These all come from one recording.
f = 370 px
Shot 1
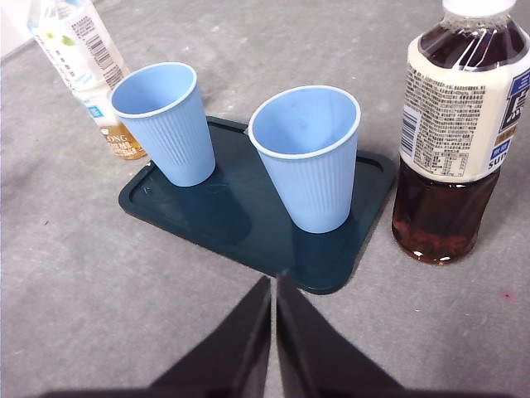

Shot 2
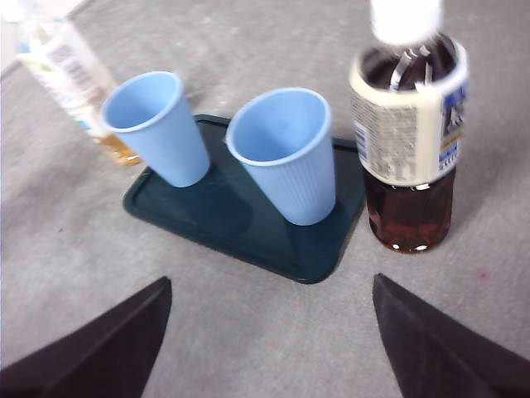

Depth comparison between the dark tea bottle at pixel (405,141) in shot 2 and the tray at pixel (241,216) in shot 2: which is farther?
The tray

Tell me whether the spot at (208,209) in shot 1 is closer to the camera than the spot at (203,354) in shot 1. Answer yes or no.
No

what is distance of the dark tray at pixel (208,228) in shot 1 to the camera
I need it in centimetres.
35.8 centimeters

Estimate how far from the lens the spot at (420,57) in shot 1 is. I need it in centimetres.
18.9 centimeters

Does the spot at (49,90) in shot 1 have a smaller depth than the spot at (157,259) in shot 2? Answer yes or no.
No

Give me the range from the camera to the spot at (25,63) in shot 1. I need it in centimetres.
69.6 centimeters

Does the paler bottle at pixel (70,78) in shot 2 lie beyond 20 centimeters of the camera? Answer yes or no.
Yes

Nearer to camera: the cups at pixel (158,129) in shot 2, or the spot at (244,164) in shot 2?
The spot at (244,164) in shot 2

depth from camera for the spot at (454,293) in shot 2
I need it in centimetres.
28.3 centimeters

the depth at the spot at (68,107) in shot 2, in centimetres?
39.7 centimeters

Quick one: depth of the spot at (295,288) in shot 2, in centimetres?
32.1 centimeters

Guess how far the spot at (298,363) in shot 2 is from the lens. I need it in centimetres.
28.6 centimeters

